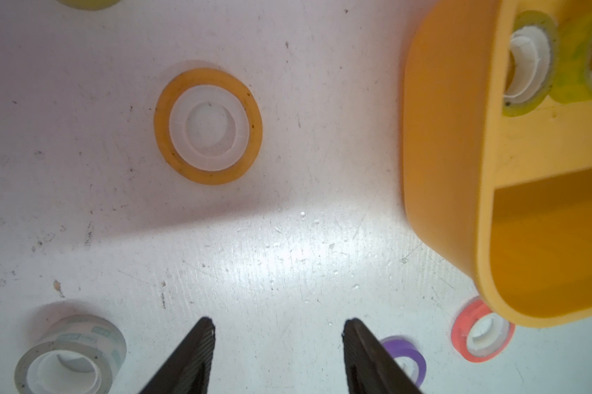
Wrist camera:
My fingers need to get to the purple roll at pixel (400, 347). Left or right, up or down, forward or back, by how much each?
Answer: Right: 9.4 centimetres / down: 8.9 centimetres / forward: 5.1 centimetres.
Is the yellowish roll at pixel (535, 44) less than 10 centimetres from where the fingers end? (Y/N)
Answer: N.
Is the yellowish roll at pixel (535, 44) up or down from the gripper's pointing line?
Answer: Up.
